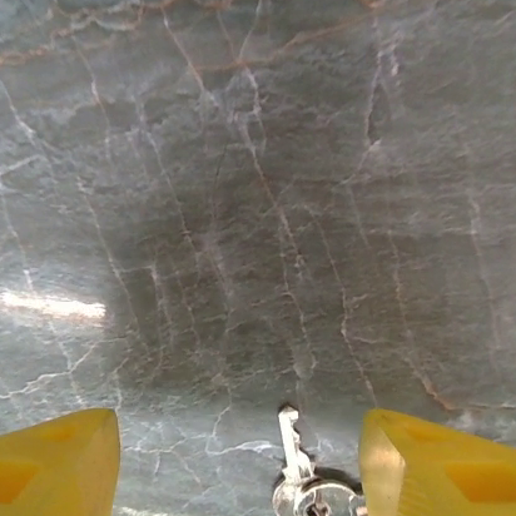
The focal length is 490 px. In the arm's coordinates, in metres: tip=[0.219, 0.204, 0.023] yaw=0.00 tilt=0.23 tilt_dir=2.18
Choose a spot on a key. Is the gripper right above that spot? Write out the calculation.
Key: at (292, 459)
Where the gripper would land: (246, 399)
Offset right in the image ≈ 0.010 m
Offset up in the image ≈ -0.015 m
Image right, in the arm's axes = (cos(yaw), sin(yaw)) = (cos(0.00), sin(0.00)) = (1.000, 0.000)
Image up, in the arm's axes = (-sin(yaw), cos(yaw)) = (0.000, 1.000)
Move = offset right × image right + offset up × image up = 0.010 × (1.000, 0.000) + (-0.015) × (0.000, 1.000) = (0.010, -0.015) m
Goal = tip + move = (0.219, 0.204) + (0.010, -0.015) = (0.229, 0.189) m
Length of the move = √(0.010² + (-0.015)²) = 0.018 m
Lined up (within 0.02 m)? 0.018 < 0.02, so yes
